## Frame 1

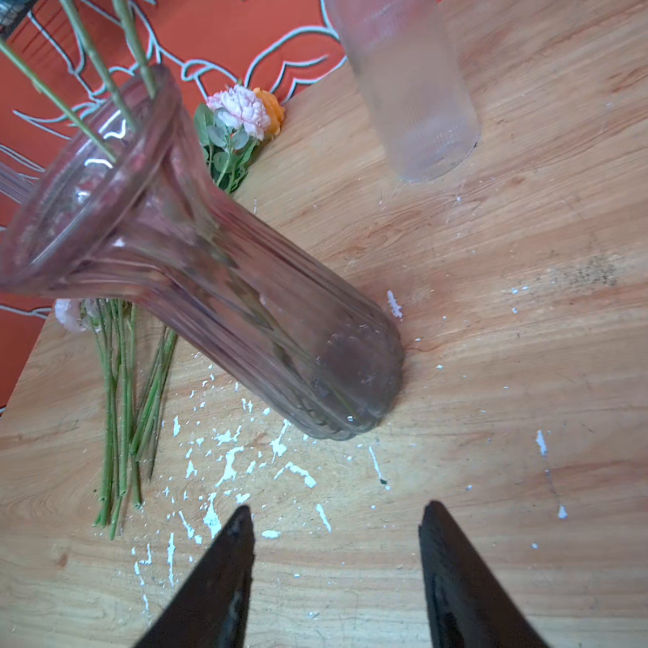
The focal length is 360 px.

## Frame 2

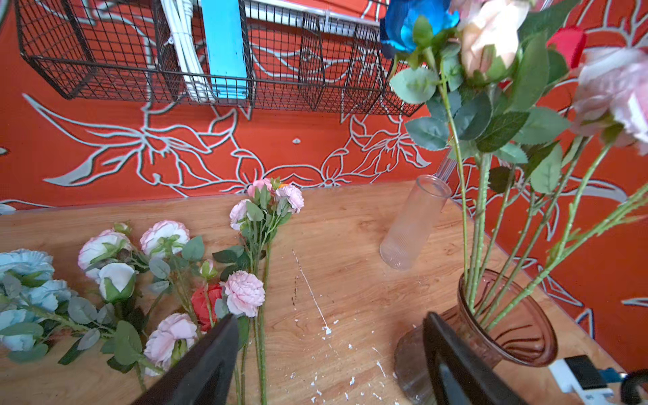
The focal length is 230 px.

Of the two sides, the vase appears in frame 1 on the left.
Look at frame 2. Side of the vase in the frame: right.
